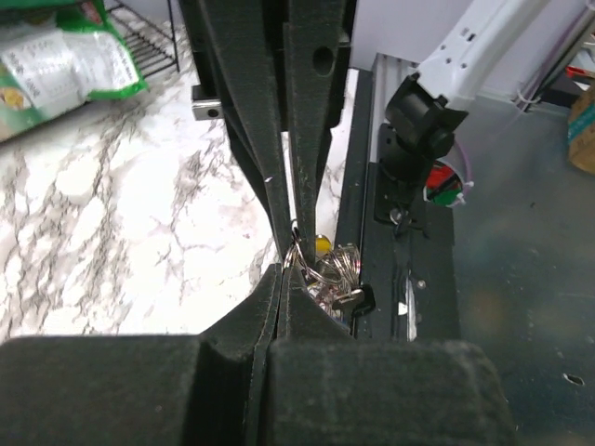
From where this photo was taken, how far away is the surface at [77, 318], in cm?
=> 36.1 cm
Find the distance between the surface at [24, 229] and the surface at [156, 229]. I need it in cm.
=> 14.1 cm
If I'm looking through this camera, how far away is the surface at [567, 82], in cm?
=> 72.7 cm
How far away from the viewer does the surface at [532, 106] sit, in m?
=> 0.705 m
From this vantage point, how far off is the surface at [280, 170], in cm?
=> 14.2 cm
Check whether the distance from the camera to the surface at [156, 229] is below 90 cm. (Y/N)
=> Y
